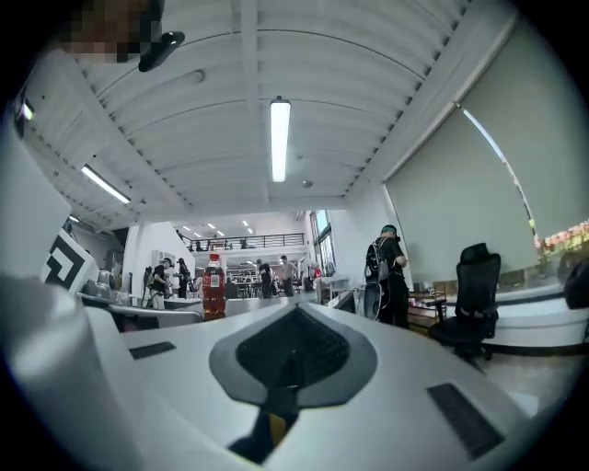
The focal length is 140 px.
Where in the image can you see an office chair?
(473, 294)

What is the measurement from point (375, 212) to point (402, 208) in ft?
1.610

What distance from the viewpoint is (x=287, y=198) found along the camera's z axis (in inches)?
124.11

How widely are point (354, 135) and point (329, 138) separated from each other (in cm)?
38.7

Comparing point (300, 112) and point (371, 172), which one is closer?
point (300, 112)

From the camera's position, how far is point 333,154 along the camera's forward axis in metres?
2.076

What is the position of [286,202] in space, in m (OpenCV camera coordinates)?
(-0.220, -0.734, 3.138)

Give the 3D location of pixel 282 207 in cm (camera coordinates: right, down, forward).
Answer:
(-30.2, -62.3, 311.6)

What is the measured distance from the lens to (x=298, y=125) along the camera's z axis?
5.048ft

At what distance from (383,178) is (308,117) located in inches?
62.68

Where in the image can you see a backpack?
[374,262]

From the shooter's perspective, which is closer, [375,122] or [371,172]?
[375,122]

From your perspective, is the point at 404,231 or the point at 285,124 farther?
the point at 404,231

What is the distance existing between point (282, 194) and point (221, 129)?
184.3cm

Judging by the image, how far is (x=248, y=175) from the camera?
90.03 inches

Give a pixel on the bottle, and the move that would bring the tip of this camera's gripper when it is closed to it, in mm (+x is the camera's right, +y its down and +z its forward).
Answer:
[213,287], offset (-208, 85, 213)

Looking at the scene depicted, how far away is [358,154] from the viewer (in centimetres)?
208.3

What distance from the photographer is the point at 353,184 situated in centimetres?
289.6

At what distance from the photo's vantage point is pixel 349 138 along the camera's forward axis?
5.826ft

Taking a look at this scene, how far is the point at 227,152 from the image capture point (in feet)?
5.733
